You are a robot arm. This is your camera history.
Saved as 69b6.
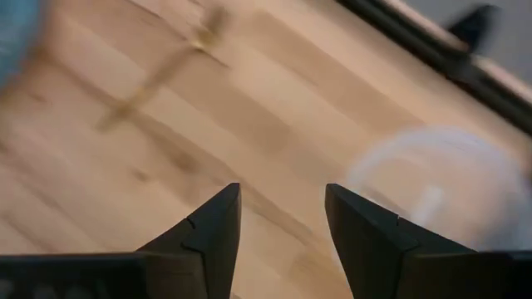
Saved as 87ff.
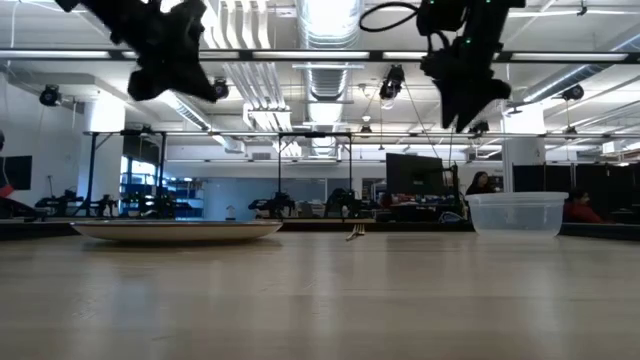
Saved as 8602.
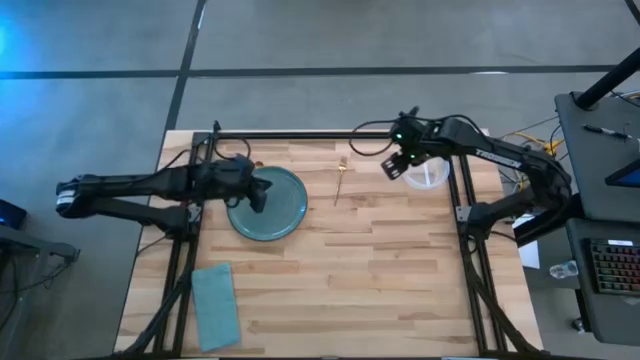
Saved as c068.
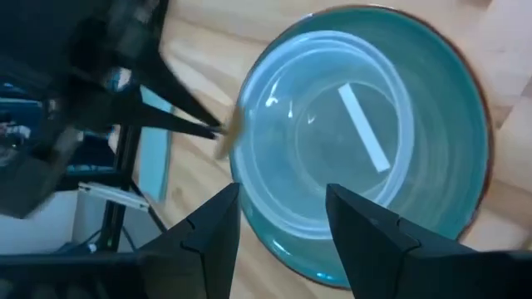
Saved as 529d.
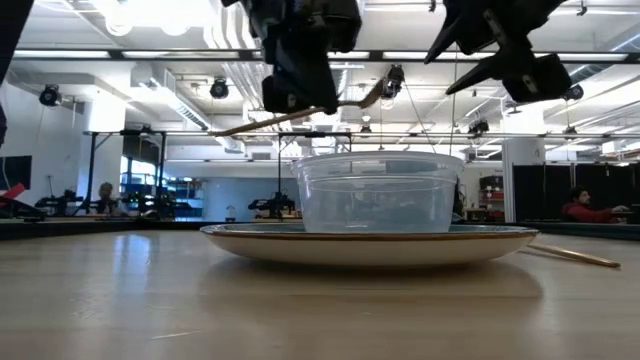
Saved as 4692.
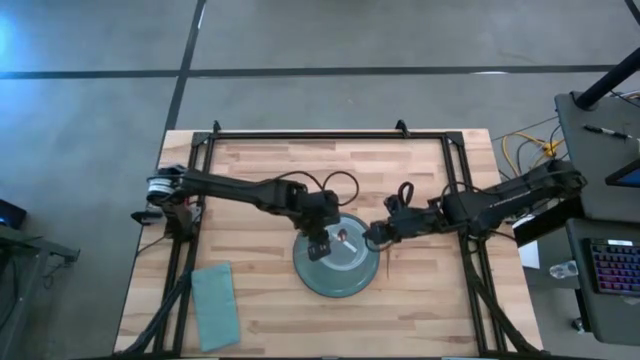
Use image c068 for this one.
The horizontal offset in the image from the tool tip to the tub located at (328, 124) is 0.055 m right.
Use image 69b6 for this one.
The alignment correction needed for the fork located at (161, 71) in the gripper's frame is 0.122 m left and 0.034 m up.
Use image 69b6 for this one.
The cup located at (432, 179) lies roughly 0.240 m from the fingertips.
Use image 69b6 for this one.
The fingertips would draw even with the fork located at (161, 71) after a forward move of 0.205 m.
